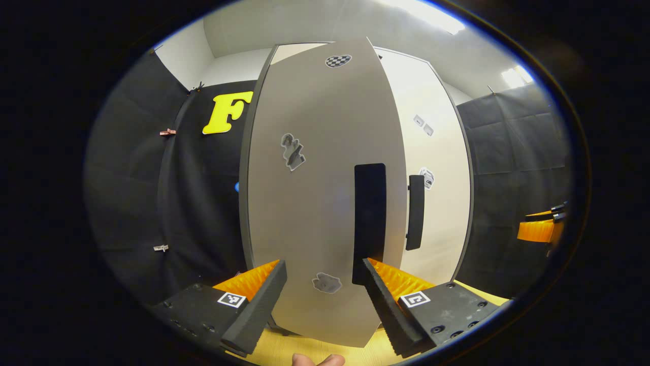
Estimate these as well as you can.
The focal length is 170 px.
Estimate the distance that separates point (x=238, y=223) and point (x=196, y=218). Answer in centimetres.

24.4 centimetres

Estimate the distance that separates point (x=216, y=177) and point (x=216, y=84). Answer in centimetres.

71.2 centimetres

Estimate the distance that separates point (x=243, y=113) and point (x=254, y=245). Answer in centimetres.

78.8 centimetres

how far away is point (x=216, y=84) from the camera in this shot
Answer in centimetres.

67.1 centimetres

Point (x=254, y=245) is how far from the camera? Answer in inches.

9.5 inches

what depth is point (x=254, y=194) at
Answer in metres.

0.246 metres

